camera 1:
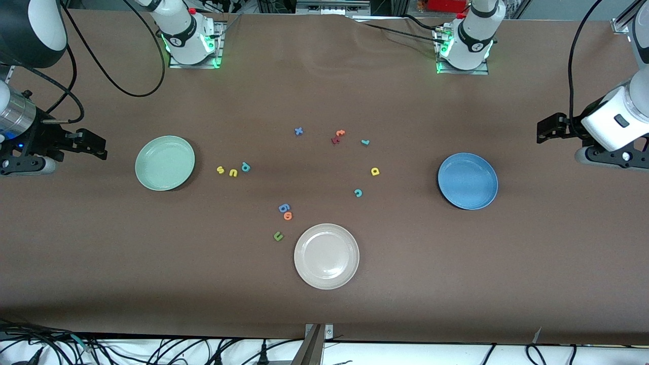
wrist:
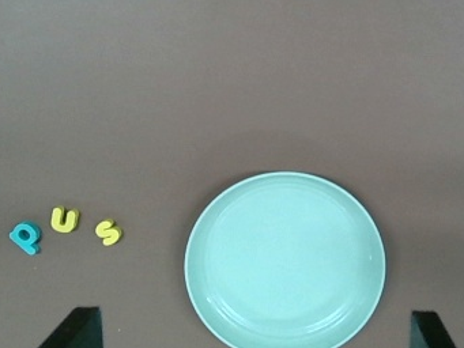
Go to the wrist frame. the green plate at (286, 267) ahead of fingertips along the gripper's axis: 36.3 centimetres
